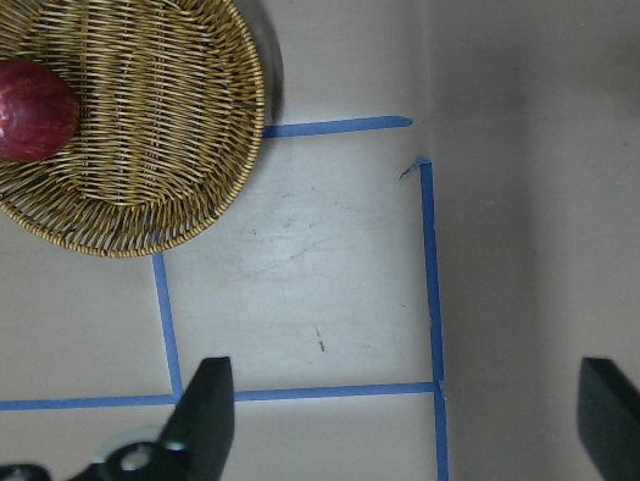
Q: From where the fingers are now, what move reaches the apple at (15, 109)? Give all three directions. Round it.
A: left: 25 cm, up: 4 cm, forward: 24 cm
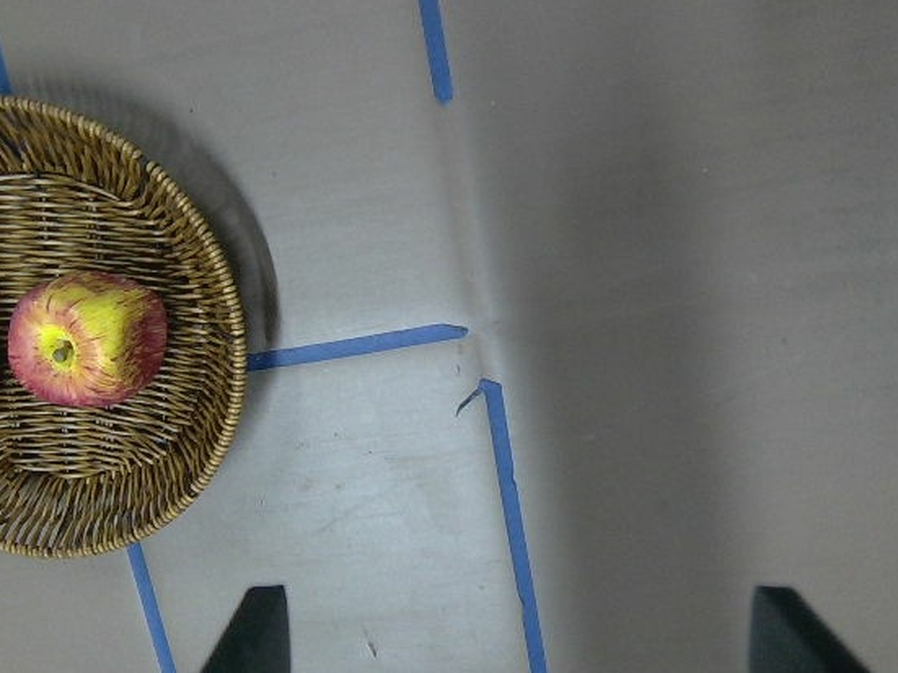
Q: From where the fingers are now, what move reaches the apple at (87, 331)? Give all three directions. Round it.
A: left: 19 cm, up: 1 cm, forward: 20 cm
